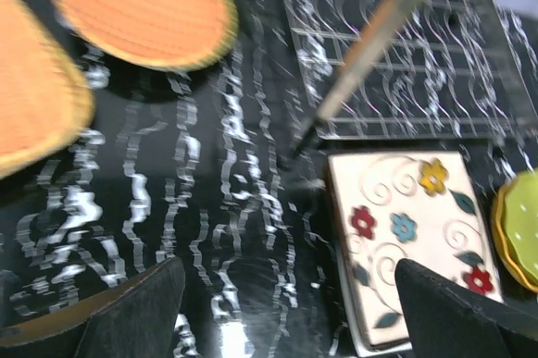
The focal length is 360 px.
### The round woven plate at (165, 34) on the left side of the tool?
yep

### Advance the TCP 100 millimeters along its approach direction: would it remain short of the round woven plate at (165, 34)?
yep

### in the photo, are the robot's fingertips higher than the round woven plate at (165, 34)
nope

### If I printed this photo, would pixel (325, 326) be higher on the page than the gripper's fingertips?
nope

